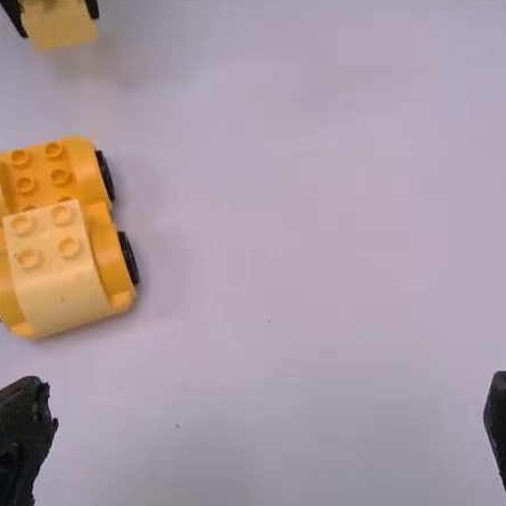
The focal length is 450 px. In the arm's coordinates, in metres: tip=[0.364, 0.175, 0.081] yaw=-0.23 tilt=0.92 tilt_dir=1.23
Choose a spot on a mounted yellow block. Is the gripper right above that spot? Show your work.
Mounted yellow block: at (55, 18)
Spot straight below the gripper: (233, 430)
Error right in the picture: about -0.098 m
Error up in the picture: about 0.187 m
Picture right, in the arm's axes = (cos(yaw), sin(yaw)) = (cos(-0.23), sin(-0.23)) = (0.974, -0.228)
Picture up, in the arm's axes = (-sin(yaw), cos(yaw)) = (0.228, 0.974)
Move = error right * picture right + error up * picture up = -0.098 * (0.974, -0.228) + 0.187 * (0.228, 0.974) = (-0.053, 0.204) m
Target = tip + move = (0.364, 0.175) + (-0.053, 0.204) = (0.311, 0.379) m
Length of the move = sqrt((-0.053)^2 + 0.204^2) = 0.211 m
Lined up (within 0.02 m)? 0.211 >= 0.02, so no
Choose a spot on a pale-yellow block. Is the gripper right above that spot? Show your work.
Pale-yellow block: at (61, 294)
Spot straight below the gripper: (233, 430)
Error right in the picture: about -0.074 m
Error up in the picture: about 0.048 m
Picture right, in the arm's axes = (cos(yaw), sin(yaw)) = (cos(-0.23), sin(-0.23)) = (0.974, -0.228)
Picture up, in the arm's axes = (-sin(yaw), cos(yaw)) = (0.228, 0.974)
Move = error right * picture right + error up * picture up = -0.074 * (0.974, -0.228) + 0.048 * (0.228, 0.974) = (-0.061, 0.064) m
Target = tip + move = (0.364, 0.175) + (-0.061, 0.064) = (0.303, 0.239) m
Length of the move = sqrt((-0.061)^2 + 0.064^2) = 0.088 m
Lined up (within 0.02 m)? 0.088 >= 0.02, so no
